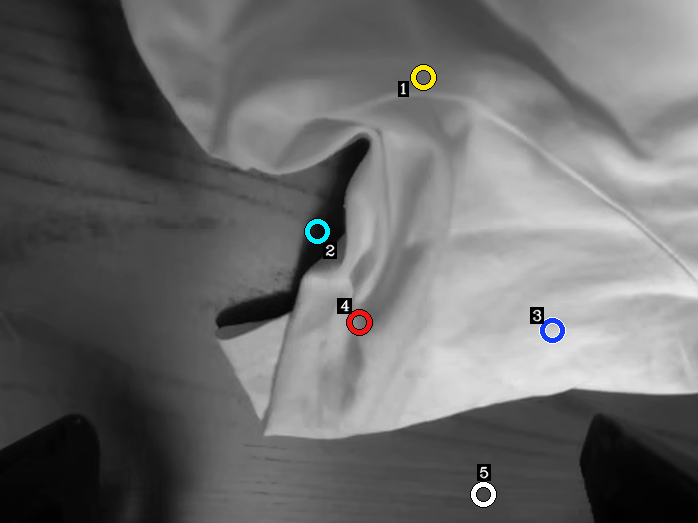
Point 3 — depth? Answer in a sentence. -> Measured from the camera, point 3 is 17.3 cm away.
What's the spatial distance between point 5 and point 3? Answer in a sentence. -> Measured point to point, point 5 and point 3 are 11.6 cm apart.
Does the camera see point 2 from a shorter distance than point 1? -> no
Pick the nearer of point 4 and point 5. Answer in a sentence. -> For point 4 versus point 5, closer to the camera is point 4.
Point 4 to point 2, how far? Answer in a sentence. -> As the crow flies, point 4 to point 2 is 3.2 cm.
